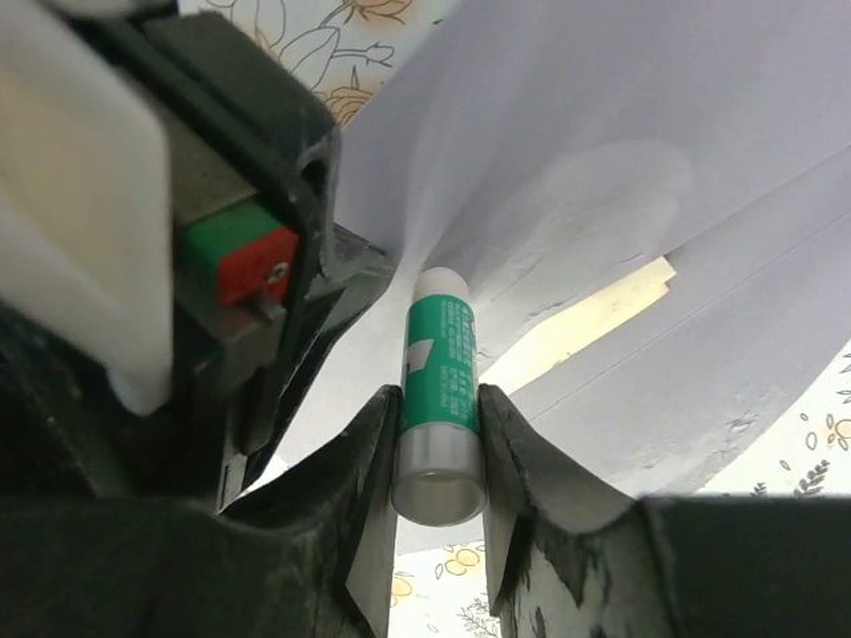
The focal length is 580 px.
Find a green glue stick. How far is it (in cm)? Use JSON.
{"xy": [442, 356], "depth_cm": 13.8}
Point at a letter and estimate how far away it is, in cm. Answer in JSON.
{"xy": [585, 319], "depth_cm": 18.0}
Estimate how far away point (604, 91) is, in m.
0.151
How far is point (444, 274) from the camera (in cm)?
16.8
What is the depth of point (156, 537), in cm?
3.2
